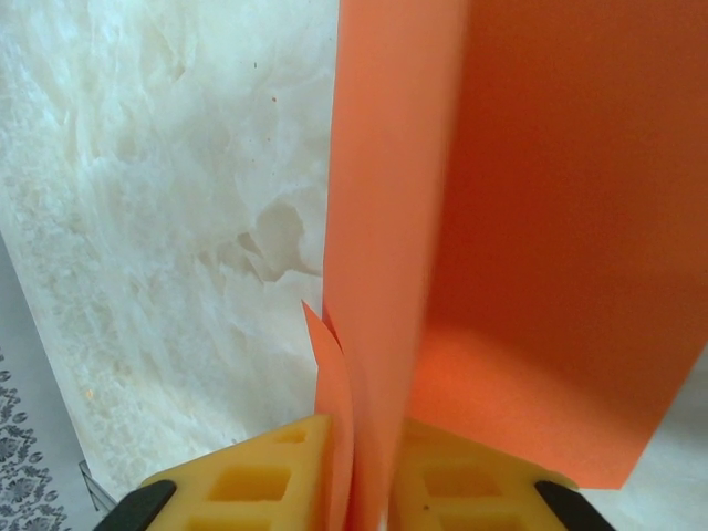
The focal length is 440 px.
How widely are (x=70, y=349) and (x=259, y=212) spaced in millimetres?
374

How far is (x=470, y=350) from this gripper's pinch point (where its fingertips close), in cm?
3.3

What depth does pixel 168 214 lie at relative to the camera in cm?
20.1

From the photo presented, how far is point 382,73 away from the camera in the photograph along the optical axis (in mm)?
98

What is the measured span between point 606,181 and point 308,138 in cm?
8.2

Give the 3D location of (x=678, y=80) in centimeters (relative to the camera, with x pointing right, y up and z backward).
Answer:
(5.2, 3.0, -6.9)

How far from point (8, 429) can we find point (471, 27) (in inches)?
27.06

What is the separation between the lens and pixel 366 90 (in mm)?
103

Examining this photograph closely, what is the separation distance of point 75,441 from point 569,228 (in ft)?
2.263

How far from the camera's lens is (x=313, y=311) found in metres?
0.151

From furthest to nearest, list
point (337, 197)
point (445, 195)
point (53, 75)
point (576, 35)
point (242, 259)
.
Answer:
point (53, 75), point (242, 259), point (337, 197), point (445, 195), point (576, 35)

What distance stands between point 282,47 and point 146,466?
361 millimetres

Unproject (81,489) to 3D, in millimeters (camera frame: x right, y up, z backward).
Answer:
(-374, -300, -589)

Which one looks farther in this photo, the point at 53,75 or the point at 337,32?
the point at 53,75

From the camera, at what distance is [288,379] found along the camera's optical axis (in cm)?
17.5

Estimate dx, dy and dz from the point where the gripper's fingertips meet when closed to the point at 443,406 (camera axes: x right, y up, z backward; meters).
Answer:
(0.022, 0.000, -0.020)

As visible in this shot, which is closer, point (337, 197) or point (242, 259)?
point (337, 197)

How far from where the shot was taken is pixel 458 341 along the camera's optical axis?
10.5cm

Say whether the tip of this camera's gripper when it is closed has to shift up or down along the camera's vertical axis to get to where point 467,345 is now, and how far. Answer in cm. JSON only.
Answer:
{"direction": "up", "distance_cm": 1.7}

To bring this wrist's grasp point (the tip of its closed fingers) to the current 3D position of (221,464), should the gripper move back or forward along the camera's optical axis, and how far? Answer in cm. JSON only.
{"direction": "back", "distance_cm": 2.4}

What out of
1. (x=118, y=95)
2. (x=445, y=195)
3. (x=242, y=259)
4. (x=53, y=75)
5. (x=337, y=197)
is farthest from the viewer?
(x=53, y=75)

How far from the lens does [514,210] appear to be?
88 mm

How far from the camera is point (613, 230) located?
7.9cm

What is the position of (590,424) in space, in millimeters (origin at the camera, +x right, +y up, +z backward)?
(51, -33, -93)

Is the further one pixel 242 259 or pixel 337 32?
pixel 242 259

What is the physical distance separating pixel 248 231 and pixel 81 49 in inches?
5.67

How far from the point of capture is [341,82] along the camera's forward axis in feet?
0.374
